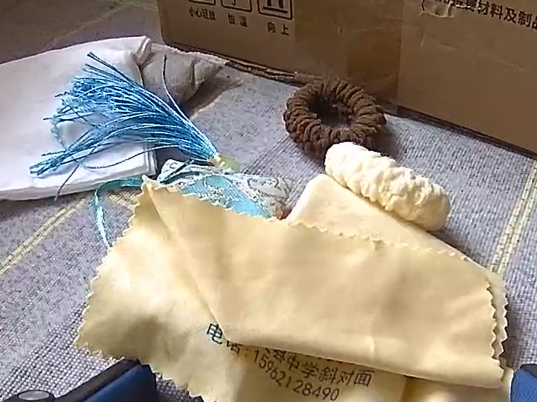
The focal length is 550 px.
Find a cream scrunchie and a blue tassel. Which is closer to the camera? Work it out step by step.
Cream scrunchie: at (364, 172), depth ≈ 17.8 cm
Blue tassel: at (121, 112), depth ≈ 21.7 cm
Comparison: 17.8 < 21.7
Closer: cream scrunchie
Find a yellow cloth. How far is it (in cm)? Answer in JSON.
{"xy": [150, 309], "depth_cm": 13.7}
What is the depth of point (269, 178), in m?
0.20
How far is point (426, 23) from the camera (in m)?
0.21
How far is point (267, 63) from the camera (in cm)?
27.2
